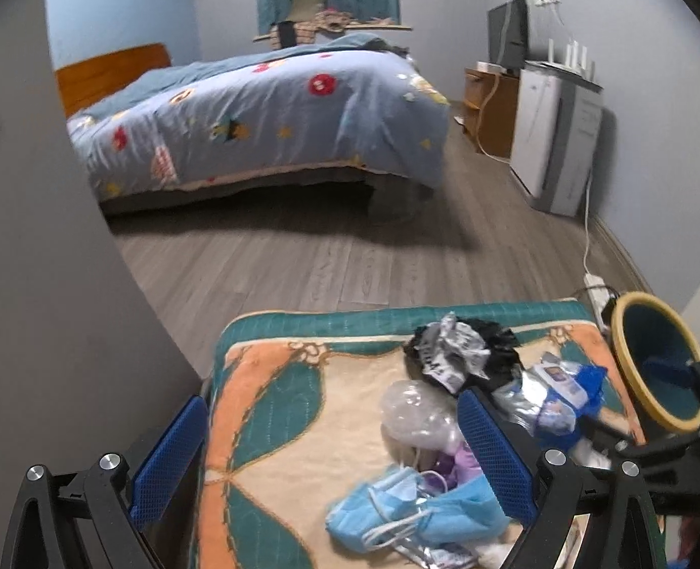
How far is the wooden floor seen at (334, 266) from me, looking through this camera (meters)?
0.840 meters or so.
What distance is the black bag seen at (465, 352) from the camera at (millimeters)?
267 millimeters.
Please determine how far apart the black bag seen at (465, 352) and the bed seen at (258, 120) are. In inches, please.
34.3 inches
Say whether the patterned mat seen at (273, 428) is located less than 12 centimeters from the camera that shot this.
No
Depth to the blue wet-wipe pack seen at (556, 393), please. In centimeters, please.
Estimated at 20.7 centimeters.
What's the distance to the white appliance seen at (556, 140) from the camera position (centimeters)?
Depth: 88.6 centimeters.
